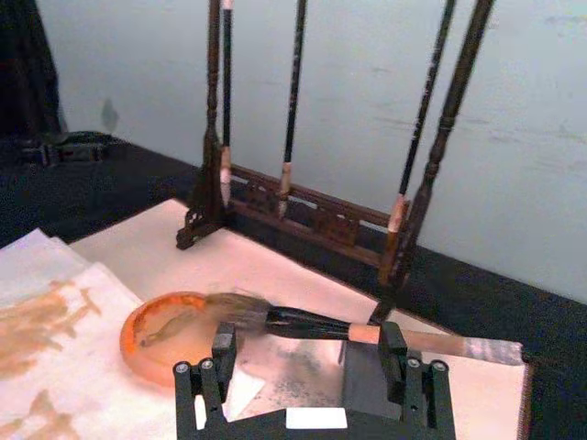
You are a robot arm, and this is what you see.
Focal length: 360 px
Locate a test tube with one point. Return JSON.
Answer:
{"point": null}
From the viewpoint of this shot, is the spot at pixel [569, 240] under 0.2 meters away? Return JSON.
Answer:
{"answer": false}
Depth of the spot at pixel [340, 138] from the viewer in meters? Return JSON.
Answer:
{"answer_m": 0.530}
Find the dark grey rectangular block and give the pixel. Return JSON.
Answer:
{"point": [362, 367]}
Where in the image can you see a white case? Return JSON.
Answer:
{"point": null}
